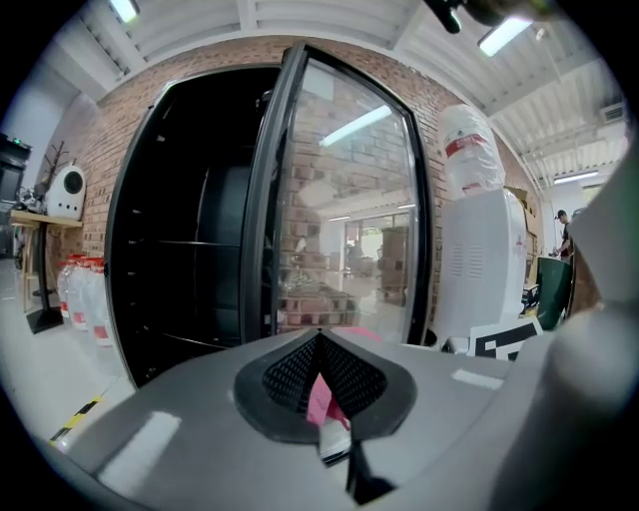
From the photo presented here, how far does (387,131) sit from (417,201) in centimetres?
18.1

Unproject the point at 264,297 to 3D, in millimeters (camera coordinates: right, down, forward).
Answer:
(-56, 44, 145)

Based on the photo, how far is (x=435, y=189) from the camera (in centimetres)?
69.0

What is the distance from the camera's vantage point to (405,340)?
1.004 feet

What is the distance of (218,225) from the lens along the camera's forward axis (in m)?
0.465

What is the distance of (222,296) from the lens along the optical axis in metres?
0.471

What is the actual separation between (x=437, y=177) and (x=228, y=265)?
1150 mm

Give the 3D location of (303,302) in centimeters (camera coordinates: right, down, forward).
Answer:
(-6.2, 18.5, 56.2)

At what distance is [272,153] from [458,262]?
0.669 meters

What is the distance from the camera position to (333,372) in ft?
0.279

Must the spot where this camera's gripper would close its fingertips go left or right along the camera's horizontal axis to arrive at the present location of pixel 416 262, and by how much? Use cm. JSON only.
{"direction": "right", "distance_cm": 20.9}

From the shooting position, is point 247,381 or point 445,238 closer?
point 247,381

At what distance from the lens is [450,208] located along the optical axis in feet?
1.553

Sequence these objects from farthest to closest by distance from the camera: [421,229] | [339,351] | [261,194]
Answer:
[421,229]
[261,194]
[339,351]

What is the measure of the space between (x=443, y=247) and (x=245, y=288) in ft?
2.300

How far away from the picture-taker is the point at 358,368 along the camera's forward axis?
0.066m

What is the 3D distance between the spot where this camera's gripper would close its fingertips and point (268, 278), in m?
0.077

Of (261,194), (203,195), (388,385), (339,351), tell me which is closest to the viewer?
(388,385)

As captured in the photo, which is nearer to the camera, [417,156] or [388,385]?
[388,385]

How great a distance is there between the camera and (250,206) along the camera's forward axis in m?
0.130

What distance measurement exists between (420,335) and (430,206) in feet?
0.999

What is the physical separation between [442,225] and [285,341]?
28.01 inches

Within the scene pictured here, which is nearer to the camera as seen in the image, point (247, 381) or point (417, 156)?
point (247, 381)

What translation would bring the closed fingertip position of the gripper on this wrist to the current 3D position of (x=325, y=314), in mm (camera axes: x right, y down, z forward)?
(19, 184, 461)

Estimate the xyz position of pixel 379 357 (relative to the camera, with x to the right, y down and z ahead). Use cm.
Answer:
(3.0, 5.2, 6.4)

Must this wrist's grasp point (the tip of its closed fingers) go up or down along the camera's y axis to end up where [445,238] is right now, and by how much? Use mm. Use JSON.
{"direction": "up", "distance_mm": 123}

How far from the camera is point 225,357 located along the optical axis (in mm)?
61
